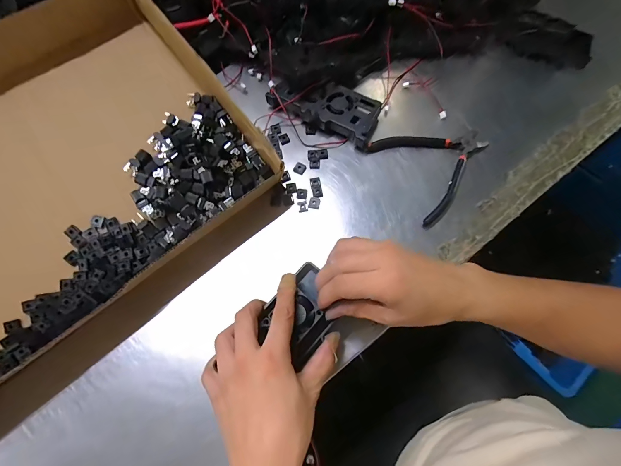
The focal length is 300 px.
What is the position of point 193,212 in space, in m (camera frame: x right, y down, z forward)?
(-0.133, -0.023, 0.337)

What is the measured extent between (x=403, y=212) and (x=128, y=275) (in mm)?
322

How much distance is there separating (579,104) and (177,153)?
0.524 meters

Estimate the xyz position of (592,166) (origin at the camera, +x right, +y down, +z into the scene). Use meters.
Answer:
(0.894, -0.209, 0.945)

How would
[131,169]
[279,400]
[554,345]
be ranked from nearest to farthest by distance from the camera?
[279,400] → [554,345] → [131,169]

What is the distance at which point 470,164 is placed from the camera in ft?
1.227

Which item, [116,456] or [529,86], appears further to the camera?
[529,86]

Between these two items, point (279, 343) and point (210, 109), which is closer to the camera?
point (279, 343)

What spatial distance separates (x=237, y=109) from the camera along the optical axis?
0.341 metres

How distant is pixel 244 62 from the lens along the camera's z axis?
443 mm

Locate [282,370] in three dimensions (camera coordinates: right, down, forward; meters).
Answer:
(-0.022, 0.110, 0.237)

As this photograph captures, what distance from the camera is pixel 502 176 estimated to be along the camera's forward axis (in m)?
0.373

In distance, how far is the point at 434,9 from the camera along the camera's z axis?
422mm

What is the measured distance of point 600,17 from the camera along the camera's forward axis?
58.9 cm

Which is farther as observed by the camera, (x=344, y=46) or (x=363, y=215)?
(x=344, y=46)

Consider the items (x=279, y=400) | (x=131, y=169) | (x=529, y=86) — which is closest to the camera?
(x=279, y=400)

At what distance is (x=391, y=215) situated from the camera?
0.359 m

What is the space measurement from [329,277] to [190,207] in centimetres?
18.6

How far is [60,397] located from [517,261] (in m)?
1.274

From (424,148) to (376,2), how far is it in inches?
8.74

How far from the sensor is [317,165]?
1.274 feet

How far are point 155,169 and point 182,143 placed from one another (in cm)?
4.4

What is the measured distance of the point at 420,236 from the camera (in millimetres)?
346
